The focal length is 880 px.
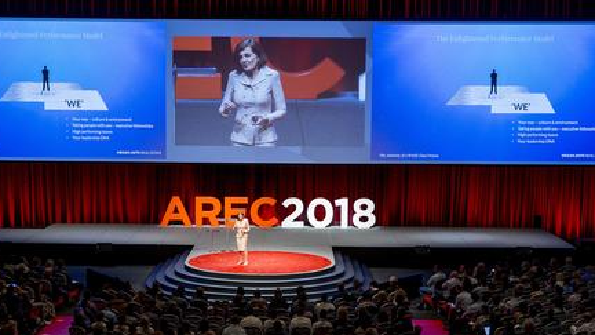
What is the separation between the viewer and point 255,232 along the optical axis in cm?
2370

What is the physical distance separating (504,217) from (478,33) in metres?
5.40

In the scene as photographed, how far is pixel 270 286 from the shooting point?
1863 centimetres

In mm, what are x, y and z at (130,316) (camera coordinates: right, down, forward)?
(-2831, 2517, 14767)

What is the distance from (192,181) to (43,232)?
4.31 m

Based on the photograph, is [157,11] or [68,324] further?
[157,11]

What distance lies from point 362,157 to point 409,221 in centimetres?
290

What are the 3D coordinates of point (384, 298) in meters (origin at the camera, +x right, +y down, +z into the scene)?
(1.61, 2.41, 16.22)

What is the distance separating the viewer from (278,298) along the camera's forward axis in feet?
51.5

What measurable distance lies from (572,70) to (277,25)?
25.5 feet

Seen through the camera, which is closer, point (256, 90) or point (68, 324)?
point (68, 324)

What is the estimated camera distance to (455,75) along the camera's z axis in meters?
23.2

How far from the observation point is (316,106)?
2325 cm

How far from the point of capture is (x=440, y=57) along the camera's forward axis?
75.8ft

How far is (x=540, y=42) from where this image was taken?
75.8 feet

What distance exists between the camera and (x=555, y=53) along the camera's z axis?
23.1 m

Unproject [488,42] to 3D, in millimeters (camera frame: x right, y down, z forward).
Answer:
(4953, -3254, 23082)

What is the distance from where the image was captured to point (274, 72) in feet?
76.3

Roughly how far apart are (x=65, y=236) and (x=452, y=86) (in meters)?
10.8

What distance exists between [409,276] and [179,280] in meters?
5.51
